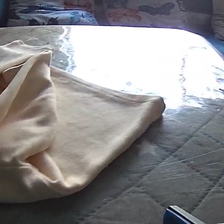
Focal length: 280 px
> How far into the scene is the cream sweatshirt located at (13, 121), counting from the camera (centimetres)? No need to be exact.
24
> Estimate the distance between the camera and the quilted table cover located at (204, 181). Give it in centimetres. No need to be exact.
23
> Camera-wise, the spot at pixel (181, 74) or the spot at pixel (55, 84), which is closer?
spot at pixel (55, 84)
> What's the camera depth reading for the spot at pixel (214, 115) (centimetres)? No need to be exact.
33
